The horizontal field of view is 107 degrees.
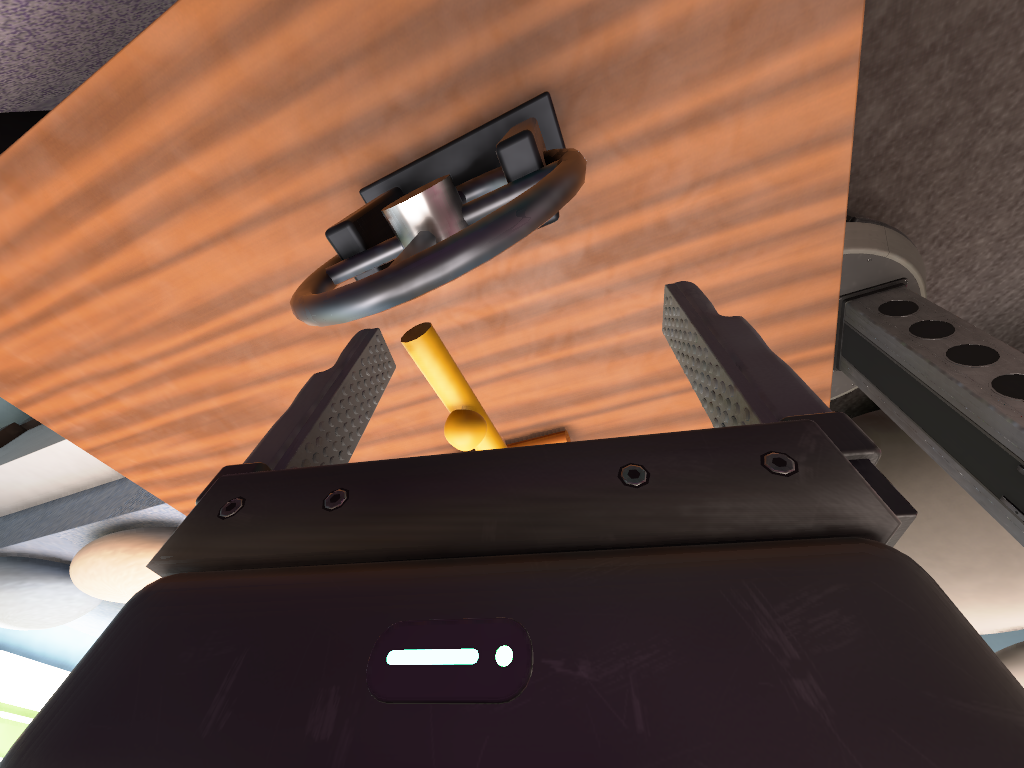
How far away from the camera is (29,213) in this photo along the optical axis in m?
0.358

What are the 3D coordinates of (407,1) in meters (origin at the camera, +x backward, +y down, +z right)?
(-0.250, -0.252, -0.069)

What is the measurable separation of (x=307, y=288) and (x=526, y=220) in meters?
0.135

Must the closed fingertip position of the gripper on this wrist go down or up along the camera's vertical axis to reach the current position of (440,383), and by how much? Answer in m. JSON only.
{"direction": "down", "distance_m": 0.022}

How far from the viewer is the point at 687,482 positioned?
0.056 meters

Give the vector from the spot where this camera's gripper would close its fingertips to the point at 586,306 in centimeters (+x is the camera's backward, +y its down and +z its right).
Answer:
(-22.3, -5.5, 7.1)

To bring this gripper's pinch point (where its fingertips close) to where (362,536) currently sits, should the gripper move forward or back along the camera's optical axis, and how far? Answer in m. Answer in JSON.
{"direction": "back", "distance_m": 0.092}

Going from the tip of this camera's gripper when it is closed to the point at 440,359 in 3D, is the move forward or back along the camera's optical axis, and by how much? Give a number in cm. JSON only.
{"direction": "forward", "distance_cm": 2.3}

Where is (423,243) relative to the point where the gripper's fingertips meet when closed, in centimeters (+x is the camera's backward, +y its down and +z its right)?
(-4.3, -5.0, -4.8)

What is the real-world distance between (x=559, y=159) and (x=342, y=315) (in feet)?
0.449

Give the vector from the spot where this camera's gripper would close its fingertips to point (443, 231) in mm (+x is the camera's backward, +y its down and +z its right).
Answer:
(-57, -62, -40)

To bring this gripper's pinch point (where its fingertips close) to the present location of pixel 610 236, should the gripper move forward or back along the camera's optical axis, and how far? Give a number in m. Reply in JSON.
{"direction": "forward", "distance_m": 0.181}

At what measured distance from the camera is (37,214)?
0.358 metres

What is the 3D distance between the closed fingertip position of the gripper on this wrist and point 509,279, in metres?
0.226

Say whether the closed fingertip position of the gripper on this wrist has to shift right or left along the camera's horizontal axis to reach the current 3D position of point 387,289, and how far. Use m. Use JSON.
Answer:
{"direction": "left", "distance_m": 0.053}

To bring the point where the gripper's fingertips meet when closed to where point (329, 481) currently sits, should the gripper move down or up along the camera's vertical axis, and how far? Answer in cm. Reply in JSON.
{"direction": "down", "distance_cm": 4.0}

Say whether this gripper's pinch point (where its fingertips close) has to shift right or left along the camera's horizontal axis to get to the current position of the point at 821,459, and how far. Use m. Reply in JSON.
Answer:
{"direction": "right", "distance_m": 0.042}

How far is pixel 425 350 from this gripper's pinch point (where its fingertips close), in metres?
0.045

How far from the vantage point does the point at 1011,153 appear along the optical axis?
913mm

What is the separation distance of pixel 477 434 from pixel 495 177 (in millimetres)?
192
